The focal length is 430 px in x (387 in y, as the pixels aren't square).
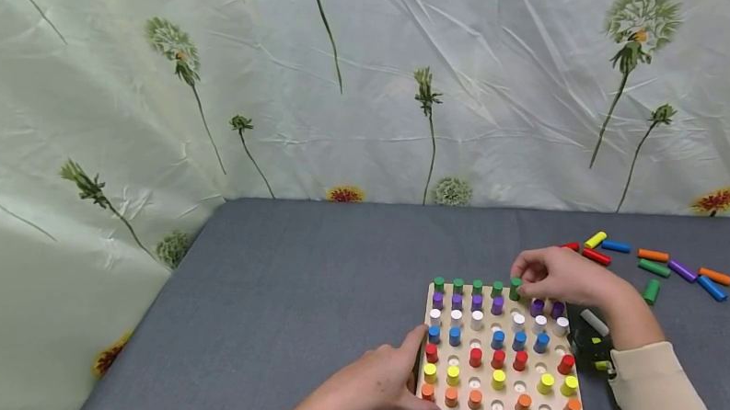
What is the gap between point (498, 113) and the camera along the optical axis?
0.609 meters

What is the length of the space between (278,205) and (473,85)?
43.1cm

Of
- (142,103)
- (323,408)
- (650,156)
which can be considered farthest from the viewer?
(142,103)

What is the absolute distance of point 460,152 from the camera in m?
0.661

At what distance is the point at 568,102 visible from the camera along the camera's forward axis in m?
0.562

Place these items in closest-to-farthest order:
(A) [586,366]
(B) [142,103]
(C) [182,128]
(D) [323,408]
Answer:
(D) [323,408] → (A) [586,366] → (B) [142,103] → (C) [182,128]

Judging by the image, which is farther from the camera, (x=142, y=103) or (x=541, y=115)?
(x=142, y=103)

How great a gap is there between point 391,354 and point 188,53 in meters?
0.521

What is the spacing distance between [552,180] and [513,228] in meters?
0.110

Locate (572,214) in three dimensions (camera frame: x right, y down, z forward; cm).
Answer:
(35.5, 1.9, 70.0)

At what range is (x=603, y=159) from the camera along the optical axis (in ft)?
2.026

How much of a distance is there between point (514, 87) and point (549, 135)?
0.105 m

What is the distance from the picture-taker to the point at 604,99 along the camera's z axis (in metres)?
0.537

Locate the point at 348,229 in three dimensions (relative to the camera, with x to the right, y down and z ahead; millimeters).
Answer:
(-26, 46, 749)

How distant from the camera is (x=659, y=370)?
38.6 centimetres

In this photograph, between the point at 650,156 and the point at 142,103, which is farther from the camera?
the point at 142,103

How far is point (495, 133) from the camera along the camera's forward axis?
63.3cm

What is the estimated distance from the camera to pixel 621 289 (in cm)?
44.2

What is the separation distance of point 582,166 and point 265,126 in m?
0.505

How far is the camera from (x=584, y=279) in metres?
0.466

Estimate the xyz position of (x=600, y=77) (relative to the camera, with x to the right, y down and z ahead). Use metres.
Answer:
(0.303, -0.182, 0.517)

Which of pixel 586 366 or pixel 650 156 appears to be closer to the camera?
pixel 586 366

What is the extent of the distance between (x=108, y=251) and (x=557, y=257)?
56.6 centimetres
